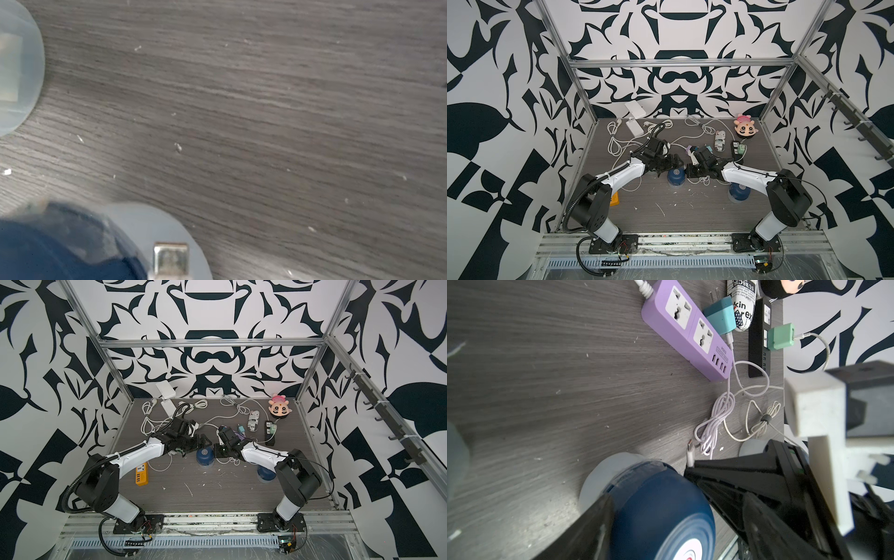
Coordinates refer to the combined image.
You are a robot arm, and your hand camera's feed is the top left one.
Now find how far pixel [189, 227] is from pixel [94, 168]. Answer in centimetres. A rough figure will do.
6 centimetres.
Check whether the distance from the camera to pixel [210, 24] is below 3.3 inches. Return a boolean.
False
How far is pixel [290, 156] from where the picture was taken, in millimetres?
153 millimetres.
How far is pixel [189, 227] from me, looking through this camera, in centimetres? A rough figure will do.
17 centimetres.
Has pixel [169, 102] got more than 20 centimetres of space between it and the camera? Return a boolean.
False
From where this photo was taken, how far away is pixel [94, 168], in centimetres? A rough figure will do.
19 centimetres.
